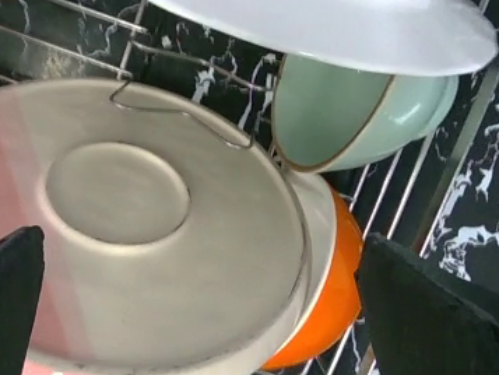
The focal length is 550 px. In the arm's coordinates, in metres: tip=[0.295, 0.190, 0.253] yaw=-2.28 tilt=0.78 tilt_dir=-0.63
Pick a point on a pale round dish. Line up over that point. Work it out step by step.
Pale round dish: at (176, 239)
Spot straight below the gripper: (222, 188)
Error right in the image ≈ -0.019 m
Error up in the image ≈ -0.019 m
Image right, in the arm's axes = (cos(yaw), sin(yaw)) = (cos(-2.28), sin(-2.28)) = (-0.651, -0.759)
Image up, in the arm's axes = (-sin(yaw), cos(yaw)) = (0.759, -0.651)
Move = error right * image right + error up * image up = -0.019 * (-0.651, -0.759) + (-0.019) * (0.759, -0.651) = (-0.002, 0.027) m
New position = tip + move = (0.295, 0.190) + (-0.002, 0.027) = (0.293, 0.217) m
Distance to move = sqrt((-0.002)^2 + 0.027^2) = 0.027 m
Lined up already (within 0.02 m)? 0.027 >= 0.02, so no
